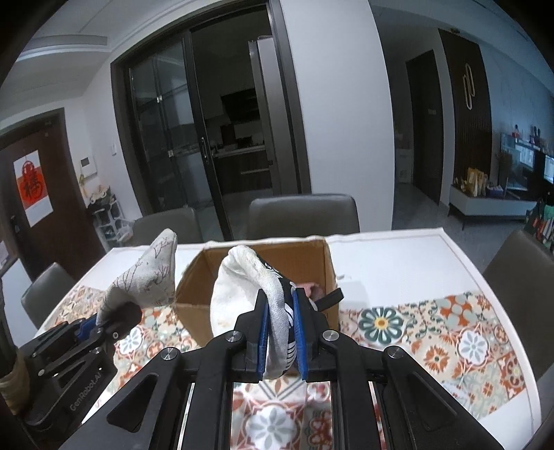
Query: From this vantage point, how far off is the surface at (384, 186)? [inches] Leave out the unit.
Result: 51.6
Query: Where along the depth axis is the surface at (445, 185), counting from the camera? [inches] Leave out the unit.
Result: 78.4
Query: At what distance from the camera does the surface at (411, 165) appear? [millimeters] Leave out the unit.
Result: 2894
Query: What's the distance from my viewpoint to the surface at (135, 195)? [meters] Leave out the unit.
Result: 1.621
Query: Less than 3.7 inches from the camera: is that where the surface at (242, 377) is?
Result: yes
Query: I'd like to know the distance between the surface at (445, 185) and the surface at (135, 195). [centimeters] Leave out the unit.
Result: 340.7
